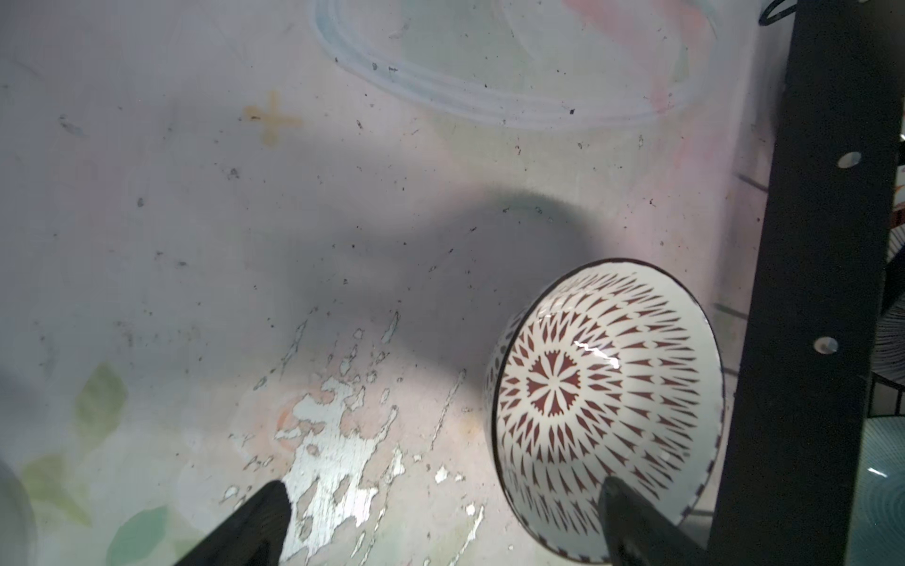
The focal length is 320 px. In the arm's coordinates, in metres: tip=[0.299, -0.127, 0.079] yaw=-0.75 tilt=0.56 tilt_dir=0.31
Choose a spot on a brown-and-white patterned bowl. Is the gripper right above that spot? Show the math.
Brown-and-white patterned bowl: at (604, 374)
Spot straight below the gripper: (395, 418)
Offset right in the picture ≈ 0.111 m
Offset up in the picture ≈ 0.019 m
Picture right, in the arm's axes = (cos(yaw), sin(yaw)) = (cos(-0.75), sin(-0.75)) = (0.732, -0.682)
Picture up, in the arm's axes = (-sin(yaw), cos(yaw)) = (0.682, 0.732)
Move = offset right × picture right + offset up × picture up = 0.111 × (0.732, -0.682) + 0.019 × (0.682, 0.732) = (0.094, -0.062) m
Goal = tip + move = (0.299, -0.127) + (0.094, -0.062) = (0.393, -0.189) m
Length of the move = √(0.094² + (-0.062)²) = 0.113 m
Lined up (within 0.02 m)? 0.113 ≥ 0.02, so no
